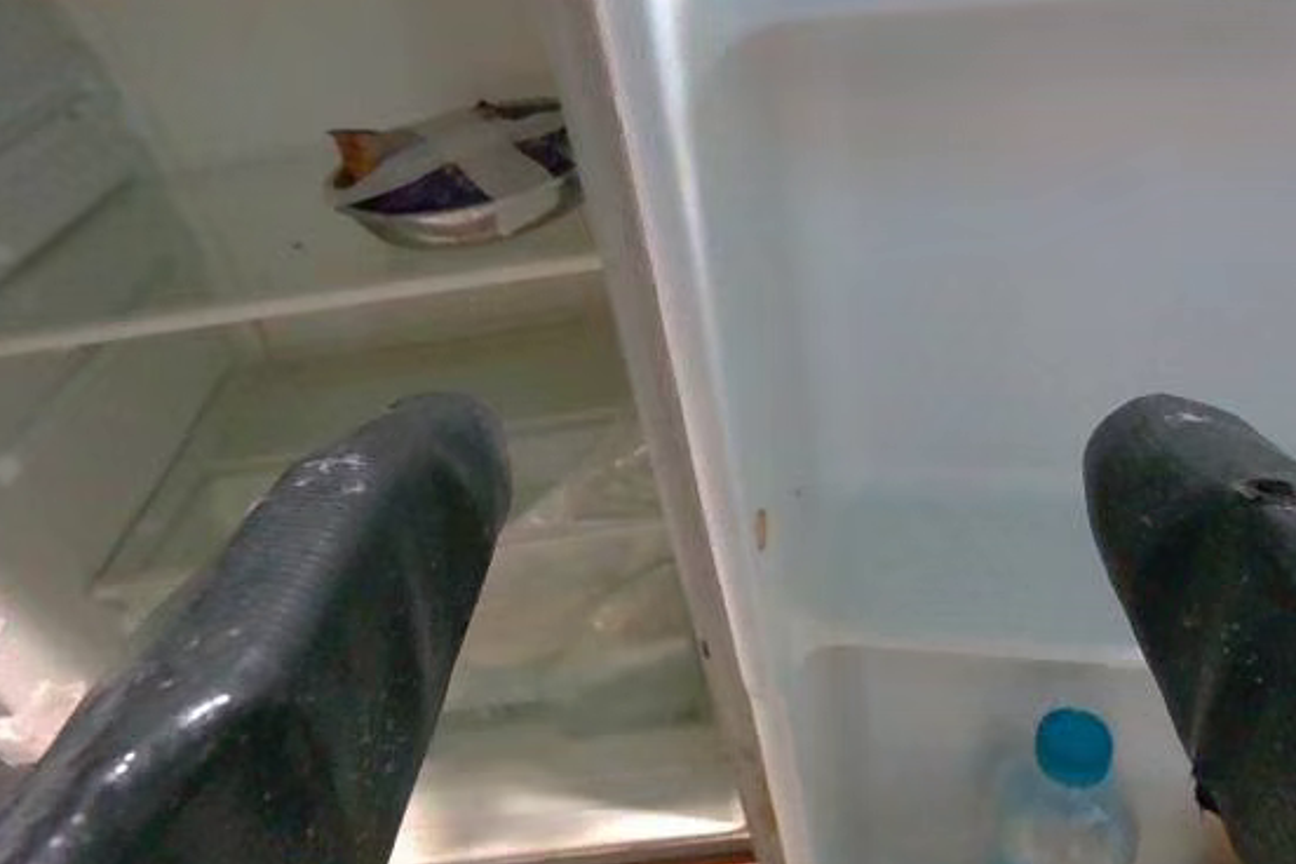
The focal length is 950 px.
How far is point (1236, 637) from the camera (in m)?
0.075
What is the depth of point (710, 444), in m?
0.269
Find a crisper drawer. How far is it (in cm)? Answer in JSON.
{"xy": [574, 754], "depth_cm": 69.2}
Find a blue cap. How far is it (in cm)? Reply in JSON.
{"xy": [1074, 743], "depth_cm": 40.9}
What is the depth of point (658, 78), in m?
0.197
